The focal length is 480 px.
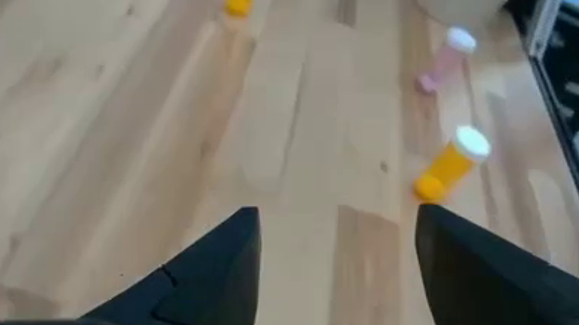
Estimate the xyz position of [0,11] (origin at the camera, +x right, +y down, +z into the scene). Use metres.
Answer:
(-0.201, -0.105, 0.330)

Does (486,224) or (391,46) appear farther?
(391,46)

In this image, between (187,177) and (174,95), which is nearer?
(187,177)

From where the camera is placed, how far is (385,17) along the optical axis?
20.65 inches

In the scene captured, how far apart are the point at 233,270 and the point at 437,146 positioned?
14.11 inches

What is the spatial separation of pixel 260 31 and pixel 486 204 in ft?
0.79

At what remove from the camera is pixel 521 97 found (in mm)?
519

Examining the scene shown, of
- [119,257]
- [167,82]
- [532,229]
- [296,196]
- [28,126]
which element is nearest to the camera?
[119,257]

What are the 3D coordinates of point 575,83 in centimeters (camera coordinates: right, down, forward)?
(44.6, -12.3, 73.6)

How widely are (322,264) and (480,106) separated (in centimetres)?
27.6

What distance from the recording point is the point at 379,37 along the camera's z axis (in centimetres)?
49.2

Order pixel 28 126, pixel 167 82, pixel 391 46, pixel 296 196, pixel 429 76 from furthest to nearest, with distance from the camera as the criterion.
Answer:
1. pixel 391 46
2. pixel 429 76
3. pixel 167 82
4. pixel 296 196
5. pixel 28 126

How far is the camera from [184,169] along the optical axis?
0.30 meters

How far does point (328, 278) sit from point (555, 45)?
24.06 inches

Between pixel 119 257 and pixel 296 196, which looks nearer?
pixel 119 257

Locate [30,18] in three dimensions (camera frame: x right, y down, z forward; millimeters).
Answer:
(-183, -102, 335)

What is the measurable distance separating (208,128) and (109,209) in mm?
92

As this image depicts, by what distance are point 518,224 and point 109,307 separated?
377 mm

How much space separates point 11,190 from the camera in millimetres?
253

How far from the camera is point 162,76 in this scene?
0.35 m

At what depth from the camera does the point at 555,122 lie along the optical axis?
0.51m

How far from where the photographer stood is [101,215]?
26.2cm

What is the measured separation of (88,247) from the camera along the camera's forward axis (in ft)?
0.82
